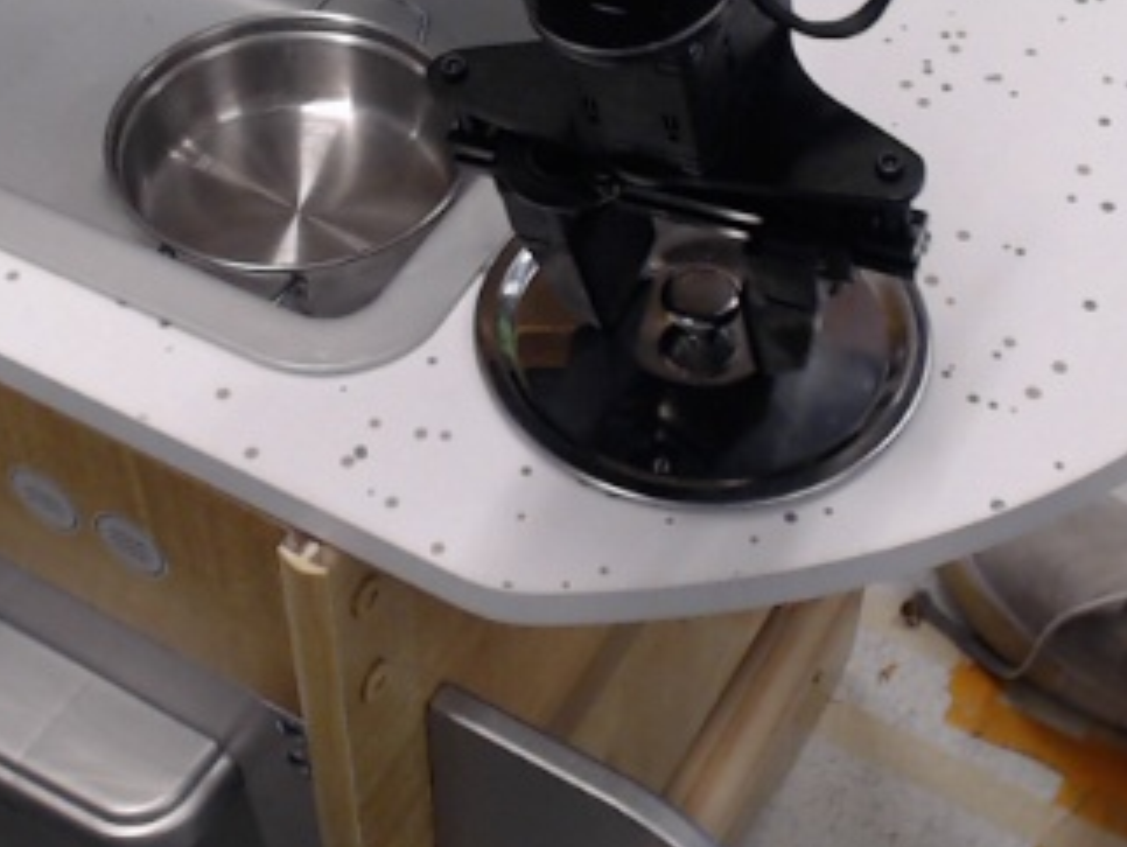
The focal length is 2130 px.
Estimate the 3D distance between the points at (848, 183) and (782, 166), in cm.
1.3
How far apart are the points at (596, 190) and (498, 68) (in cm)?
3.3
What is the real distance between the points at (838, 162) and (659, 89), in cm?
3.9
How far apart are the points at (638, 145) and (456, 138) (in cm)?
5.4
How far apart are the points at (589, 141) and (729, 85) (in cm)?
3.0
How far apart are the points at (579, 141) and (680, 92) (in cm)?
3.6
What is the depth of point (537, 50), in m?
0.430
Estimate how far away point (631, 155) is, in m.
0.409
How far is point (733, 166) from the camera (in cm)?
40.4
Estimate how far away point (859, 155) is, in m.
0.399
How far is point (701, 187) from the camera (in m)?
0.425
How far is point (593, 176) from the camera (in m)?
0.434
